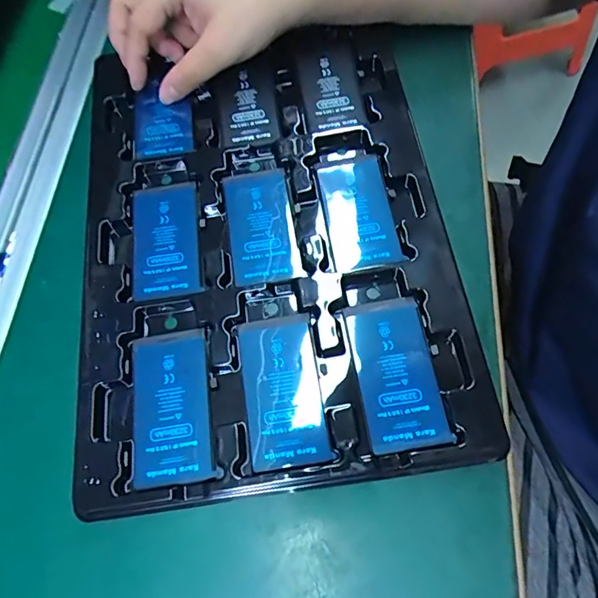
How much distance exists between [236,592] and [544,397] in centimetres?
22.0

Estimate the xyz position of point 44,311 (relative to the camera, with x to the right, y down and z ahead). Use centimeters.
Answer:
(-16.2, 0.8, 30.0)

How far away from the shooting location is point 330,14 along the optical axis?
0.34 m

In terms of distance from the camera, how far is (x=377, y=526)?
9.52 inches

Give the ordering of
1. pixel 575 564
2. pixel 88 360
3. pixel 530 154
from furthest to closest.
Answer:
pixel 530 154, pixel 575 564, pixel 88 360

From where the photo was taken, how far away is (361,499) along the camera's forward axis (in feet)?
0.81

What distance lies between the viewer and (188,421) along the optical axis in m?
0.26

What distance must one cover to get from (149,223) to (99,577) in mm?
206

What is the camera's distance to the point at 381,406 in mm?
258

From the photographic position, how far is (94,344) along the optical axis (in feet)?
0.91

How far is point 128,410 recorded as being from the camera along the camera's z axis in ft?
0.89

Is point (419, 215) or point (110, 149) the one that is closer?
point (419, 215)

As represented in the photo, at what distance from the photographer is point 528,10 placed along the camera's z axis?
1.180ft

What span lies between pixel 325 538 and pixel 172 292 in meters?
0.17

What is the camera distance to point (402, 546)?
0.24 meters

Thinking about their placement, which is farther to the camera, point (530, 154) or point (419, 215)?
point (530, 154)

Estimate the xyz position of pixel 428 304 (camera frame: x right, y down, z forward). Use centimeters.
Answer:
(7.5, 0.3, 27.2)

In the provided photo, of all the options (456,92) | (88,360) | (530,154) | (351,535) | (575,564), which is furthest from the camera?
(530,154)

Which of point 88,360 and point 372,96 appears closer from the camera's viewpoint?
point 88,360

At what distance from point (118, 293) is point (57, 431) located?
0.283ft

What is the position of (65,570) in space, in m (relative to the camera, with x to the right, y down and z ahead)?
(-0.120, 0.139, 0.242)

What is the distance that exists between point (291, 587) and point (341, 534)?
0.03 m

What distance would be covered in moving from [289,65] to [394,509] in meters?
0.30
